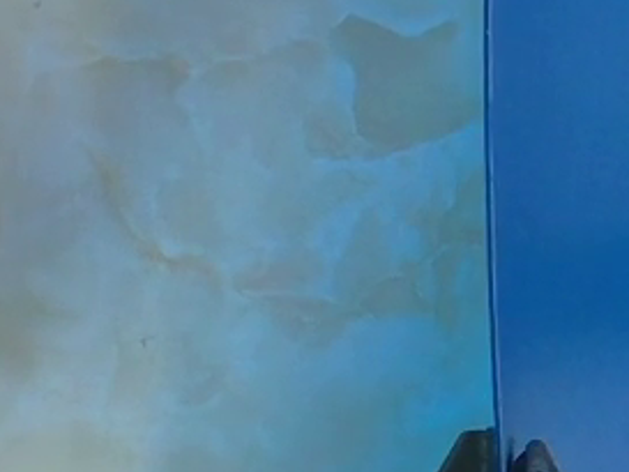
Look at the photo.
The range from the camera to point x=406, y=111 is 8.8 inches.
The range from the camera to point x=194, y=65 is 7.8 inches.
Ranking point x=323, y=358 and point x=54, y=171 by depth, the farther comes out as point x=323, y=358.
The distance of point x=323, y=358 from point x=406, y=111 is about 2.3 inches.
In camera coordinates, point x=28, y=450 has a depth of 7.9 inches.
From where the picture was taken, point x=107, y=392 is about 8.0 inches away.
